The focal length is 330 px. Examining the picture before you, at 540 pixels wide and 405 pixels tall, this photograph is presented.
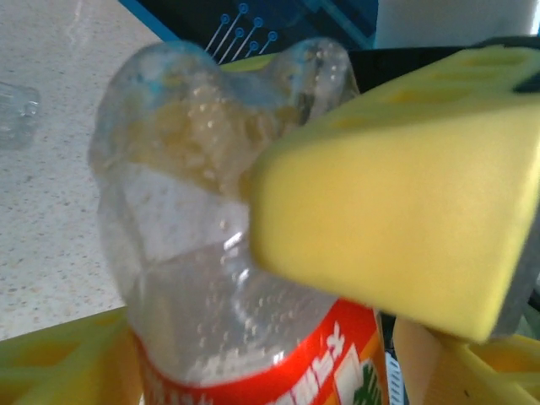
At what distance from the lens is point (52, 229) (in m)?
0.328

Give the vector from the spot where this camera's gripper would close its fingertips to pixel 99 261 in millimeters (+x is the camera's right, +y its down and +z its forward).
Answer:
(-178, 27, 247)

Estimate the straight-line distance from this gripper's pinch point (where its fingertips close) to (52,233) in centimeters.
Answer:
32.0

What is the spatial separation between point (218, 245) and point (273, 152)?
22 mm

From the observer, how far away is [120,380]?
0.242ft

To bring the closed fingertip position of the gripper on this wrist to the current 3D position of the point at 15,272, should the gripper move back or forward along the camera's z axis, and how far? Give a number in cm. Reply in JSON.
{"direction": "forward", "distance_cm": 19.7}

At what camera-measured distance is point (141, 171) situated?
0.060m

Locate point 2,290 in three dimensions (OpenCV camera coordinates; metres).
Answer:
(-0.230, 0.076, 0.278)

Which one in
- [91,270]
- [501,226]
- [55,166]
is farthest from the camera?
[55,166]

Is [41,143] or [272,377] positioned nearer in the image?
[272,377]

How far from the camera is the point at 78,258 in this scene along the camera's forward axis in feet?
1.080

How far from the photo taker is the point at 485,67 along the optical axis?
0.199 ft

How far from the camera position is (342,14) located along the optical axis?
0.570 meters

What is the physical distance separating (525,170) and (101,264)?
372mm

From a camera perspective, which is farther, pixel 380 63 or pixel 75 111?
pixel 75 111

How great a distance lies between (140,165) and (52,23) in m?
0.569

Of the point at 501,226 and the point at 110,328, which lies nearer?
the point at 501,226

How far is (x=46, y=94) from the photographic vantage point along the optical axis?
1.336 feet

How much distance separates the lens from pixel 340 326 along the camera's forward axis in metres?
0.063

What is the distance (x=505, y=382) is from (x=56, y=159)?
43.0cm

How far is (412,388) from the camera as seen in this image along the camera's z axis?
82 millimetres

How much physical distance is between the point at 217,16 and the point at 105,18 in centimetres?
20.1

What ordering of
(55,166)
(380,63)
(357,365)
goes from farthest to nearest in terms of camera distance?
(55,166) > (380,63) > (357,365)

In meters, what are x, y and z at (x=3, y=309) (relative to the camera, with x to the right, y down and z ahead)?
(-0.223, 0.090, 0.272)

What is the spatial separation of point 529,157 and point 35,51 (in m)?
0.557

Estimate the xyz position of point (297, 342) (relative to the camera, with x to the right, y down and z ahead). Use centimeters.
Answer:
(0.5, 2.4, 5.7)

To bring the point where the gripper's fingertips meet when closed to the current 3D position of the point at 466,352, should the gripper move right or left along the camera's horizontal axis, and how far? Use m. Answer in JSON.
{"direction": "right", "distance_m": 0.038}
